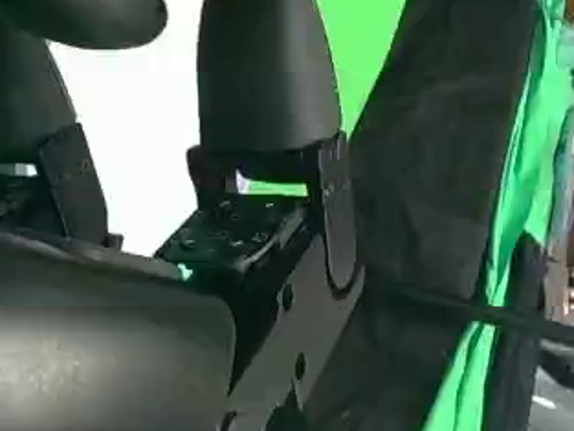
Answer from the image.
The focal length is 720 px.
Kindly provide the distance between the surface at (131,74) and the surface at (180,208). Use cm.
8.7
Kindly provide the distance between the surface at (175,176) and the surface at (112,162). Use cm.
5.3
I want to know how far the surface at (109,162) is from the camera. Use cm.
34.5
Is the distance from the camera to the surface at (131,74) greater than the distance to the surface at (180,208)? Return a boolean.
false
